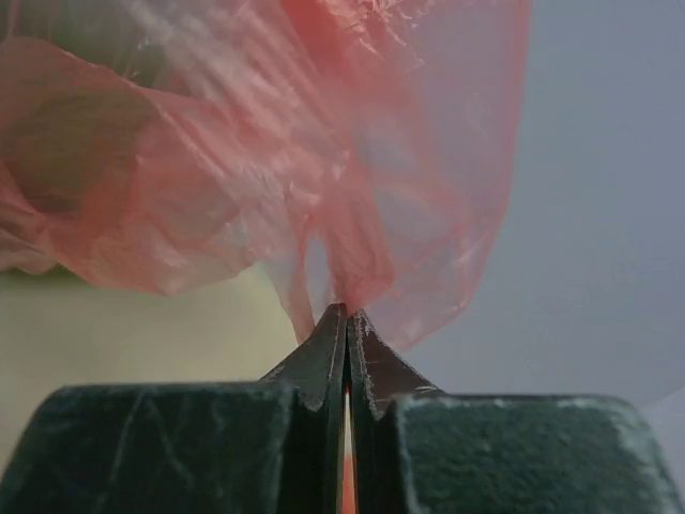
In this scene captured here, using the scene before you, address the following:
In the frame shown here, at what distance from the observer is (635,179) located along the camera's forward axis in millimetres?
496

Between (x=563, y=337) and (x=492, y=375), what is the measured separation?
4.60 inches

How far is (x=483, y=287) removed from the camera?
0.598 metres

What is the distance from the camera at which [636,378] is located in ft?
1.863

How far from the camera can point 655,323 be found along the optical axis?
1.767ft

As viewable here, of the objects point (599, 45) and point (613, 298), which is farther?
point (613, 298)

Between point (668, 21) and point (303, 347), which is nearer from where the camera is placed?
point (303, 347)

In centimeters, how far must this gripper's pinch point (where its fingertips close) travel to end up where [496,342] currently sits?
52.4

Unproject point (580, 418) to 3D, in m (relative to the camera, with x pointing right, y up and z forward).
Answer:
(0.018, -0.012, 0.032)

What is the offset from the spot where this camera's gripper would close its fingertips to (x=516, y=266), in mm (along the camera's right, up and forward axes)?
(227, 15, 424)

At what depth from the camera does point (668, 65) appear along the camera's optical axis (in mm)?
454

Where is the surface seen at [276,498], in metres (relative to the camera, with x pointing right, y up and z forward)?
(-0.006, -0.019, 0.034)

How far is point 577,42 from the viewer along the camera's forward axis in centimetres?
47.2

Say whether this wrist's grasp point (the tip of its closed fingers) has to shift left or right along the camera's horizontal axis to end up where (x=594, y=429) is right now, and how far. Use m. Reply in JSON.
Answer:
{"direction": "right", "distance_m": 0.020}

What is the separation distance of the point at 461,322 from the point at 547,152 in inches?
10.31

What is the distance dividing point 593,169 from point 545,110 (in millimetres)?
92

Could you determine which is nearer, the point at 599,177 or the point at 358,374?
the point at 358,374

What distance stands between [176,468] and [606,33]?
1.932ft

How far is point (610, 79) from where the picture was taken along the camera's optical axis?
47.3 centimetres

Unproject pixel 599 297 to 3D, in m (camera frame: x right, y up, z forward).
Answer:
(0.328, -0.044, 0.551)

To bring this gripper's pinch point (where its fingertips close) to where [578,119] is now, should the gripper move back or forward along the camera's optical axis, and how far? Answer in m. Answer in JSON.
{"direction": "forward", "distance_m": 0.346}

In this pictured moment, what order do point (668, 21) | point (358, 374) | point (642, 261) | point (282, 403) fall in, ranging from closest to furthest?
1. point (282, 403)
2. point (358, 374)
3. point (668, 21)
4. point (642, 261)

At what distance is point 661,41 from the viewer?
0.449 m

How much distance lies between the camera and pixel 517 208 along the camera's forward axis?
0.549 m

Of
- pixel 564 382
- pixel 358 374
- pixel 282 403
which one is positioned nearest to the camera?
pixel 282 403

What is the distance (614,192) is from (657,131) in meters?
0.078

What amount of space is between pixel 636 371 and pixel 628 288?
121mm
